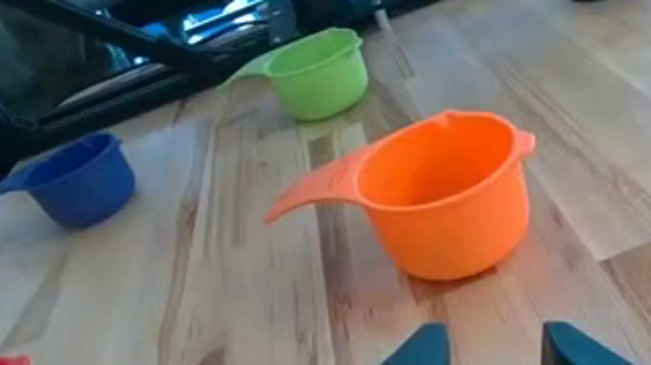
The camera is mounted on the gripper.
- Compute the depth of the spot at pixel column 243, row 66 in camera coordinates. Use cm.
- Approx. 72.6 centimetres.
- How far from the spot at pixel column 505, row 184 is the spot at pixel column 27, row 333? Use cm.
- Approx. 32.4 centimetres.
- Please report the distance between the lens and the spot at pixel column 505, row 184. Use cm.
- Approx. 29.7 centimetres.
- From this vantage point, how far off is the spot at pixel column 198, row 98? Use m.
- Approx. 0.721 metres.
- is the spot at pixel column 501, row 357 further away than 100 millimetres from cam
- Yes.
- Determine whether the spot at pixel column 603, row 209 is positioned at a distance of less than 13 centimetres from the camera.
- No.
